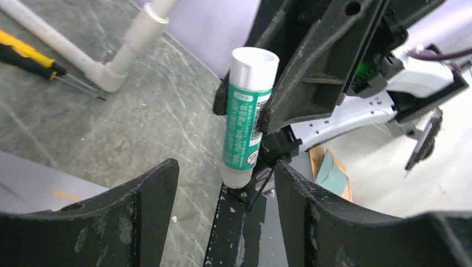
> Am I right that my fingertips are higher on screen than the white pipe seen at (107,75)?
no
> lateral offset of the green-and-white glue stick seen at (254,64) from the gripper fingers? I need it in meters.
0.013 meters to the right
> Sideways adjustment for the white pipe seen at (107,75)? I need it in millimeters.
199 millimeters to the left
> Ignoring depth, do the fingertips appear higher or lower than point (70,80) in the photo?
lower
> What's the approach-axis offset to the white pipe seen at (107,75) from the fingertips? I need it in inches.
9.0 inches
